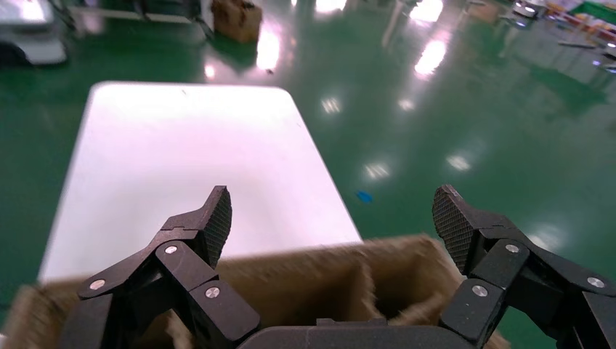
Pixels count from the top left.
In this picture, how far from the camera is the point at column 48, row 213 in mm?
1252 millimeters.
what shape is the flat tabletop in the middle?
rectangle with rounded corners
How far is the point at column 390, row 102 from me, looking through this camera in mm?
2476 millimeters.
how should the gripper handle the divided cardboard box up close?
grip a wall gently, don't crush it
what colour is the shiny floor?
green
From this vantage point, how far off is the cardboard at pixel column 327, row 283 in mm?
357 millimeters.
